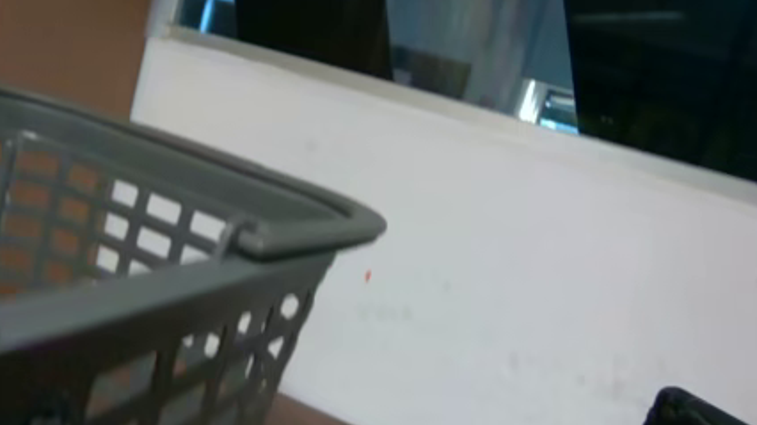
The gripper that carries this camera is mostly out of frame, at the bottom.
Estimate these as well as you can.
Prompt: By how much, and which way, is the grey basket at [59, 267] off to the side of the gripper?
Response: Maybe 206 millimeters left.

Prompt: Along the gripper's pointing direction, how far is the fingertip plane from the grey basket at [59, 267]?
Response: 264 millimeters along the approach axis.

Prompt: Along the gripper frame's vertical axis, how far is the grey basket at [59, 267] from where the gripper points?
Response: The gripper should go 133 millimeters down.

